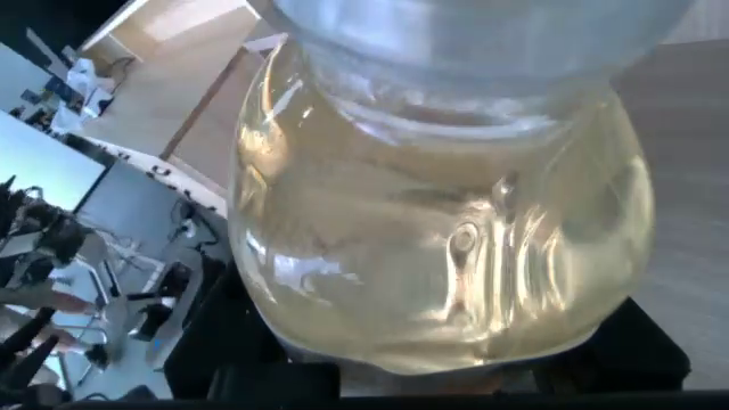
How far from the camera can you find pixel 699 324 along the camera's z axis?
0.36m

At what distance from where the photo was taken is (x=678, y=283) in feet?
1.25

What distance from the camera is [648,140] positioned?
0.47 meters

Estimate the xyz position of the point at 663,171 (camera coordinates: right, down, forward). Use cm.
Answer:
(36.4, -3.7, 44.2)

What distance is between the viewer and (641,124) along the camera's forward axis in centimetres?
48.4

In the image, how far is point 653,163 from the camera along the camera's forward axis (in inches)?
17.81

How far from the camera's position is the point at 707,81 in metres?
0.46

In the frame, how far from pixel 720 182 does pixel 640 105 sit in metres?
0.15

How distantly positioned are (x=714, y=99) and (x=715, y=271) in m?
0.22

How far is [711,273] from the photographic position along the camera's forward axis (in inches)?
14.55

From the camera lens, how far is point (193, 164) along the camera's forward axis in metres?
0.82

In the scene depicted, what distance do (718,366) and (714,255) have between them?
10.9cm

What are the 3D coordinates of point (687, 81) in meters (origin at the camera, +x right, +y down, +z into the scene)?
(0.424, -0.157, 0.478)

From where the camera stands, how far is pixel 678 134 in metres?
0.45

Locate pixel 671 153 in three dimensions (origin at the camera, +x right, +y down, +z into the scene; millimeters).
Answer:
(378, -59, 447)
